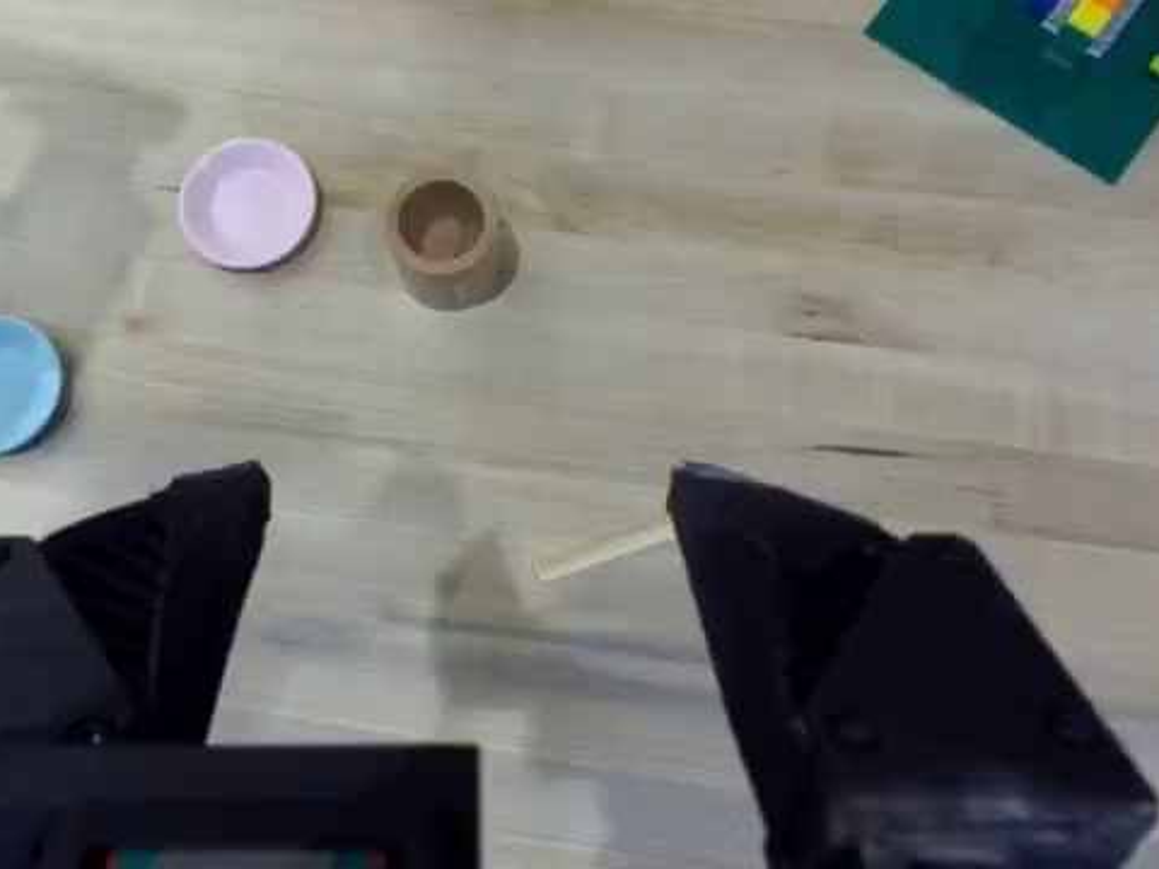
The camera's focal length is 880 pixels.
Camera-to-pink plate range? In mm, please.
Answer:
508
teleop here, will the pink plate fit between the pads at 100 millimetres open? Reply YES or NO.
Answer:
YES
